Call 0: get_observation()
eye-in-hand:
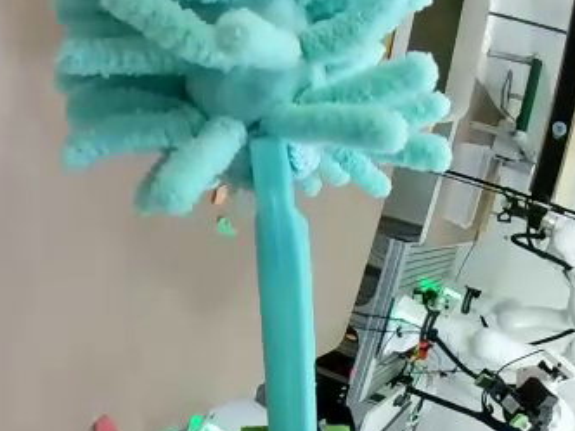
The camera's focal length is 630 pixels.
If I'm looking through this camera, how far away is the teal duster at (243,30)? Its depth is about 10.4 centimeters.
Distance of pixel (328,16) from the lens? 12.0 centimeters or so.
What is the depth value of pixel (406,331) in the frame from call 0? The camera is 216.9 centimeters from pixel (406,331) in the frame from call 0.
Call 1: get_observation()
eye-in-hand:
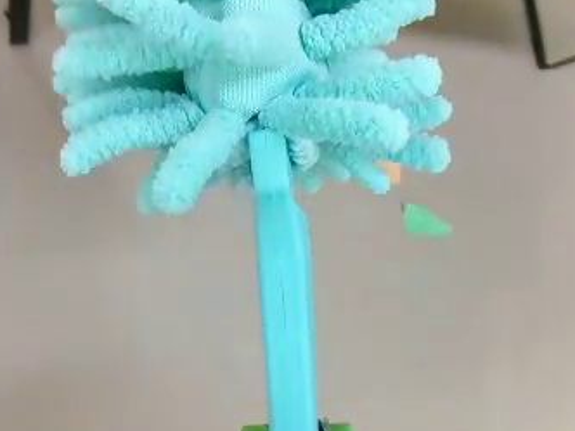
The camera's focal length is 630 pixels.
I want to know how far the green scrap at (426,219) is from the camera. Roughly 42.7 centimeters from the viewpoint.
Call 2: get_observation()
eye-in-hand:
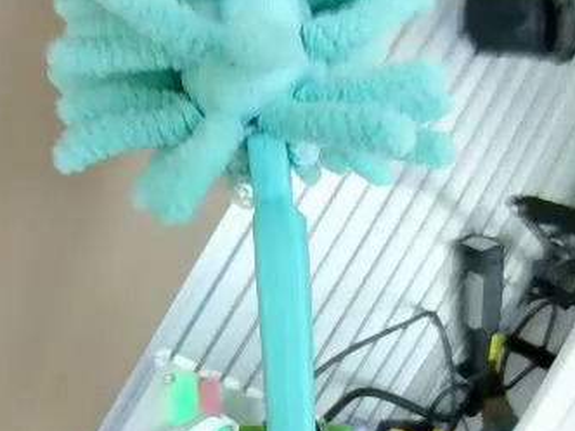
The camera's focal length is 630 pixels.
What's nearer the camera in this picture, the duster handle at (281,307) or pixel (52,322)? The duster handle at (281,307) is in front.
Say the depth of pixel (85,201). Its depth is about 32.4 centimeters.
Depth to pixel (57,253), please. Roughly 32.2 centimeters from the viewpoint.
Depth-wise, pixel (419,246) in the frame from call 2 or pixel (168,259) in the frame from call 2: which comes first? Pixel (168,259) in the frame from call 2 is nearer.
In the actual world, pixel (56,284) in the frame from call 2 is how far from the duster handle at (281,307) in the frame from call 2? I'd say 24.8 centimeters.
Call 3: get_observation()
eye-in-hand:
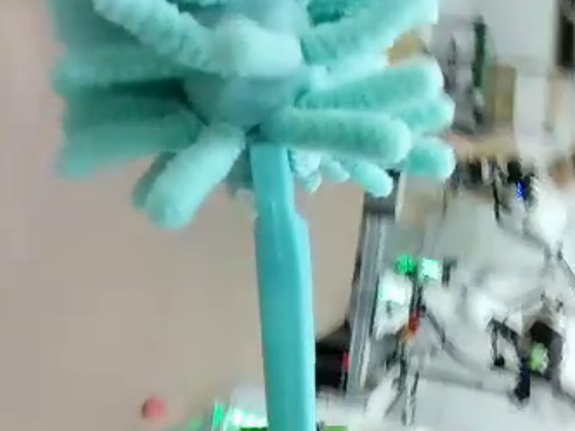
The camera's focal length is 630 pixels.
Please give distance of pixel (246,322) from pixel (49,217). approx 39.7 centimeters
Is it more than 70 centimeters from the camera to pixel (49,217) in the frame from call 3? no
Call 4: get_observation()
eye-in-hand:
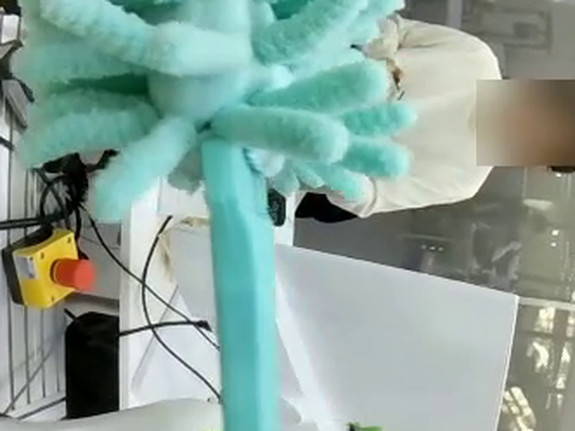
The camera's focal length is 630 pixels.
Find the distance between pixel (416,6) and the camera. Somewhere near 250.7 centimeters.
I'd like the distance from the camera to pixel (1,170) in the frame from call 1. Its depth is about 32.4 centimeters.
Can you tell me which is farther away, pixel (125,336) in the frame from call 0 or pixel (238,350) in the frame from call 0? Pixel (238,350) in the frame from call 0, I'd say.
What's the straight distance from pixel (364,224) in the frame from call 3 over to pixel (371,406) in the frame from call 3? The distance is about 65.3 centimeters.
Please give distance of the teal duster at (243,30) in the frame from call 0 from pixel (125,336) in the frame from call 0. Close to 53.3 centimeters.
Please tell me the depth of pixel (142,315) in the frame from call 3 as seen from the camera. I'd estimate 56.9 centimeters.
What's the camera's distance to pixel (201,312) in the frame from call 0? About 71.1 centimeters.
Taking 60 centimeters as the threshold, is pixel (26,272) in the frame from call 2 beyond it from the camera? no
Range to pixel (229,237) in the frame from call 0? Pixel (229,237) in the frame from call 0 sits about 71.8 centimeters away.
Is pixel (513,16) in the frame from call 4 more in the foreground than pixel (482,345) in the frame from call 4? no
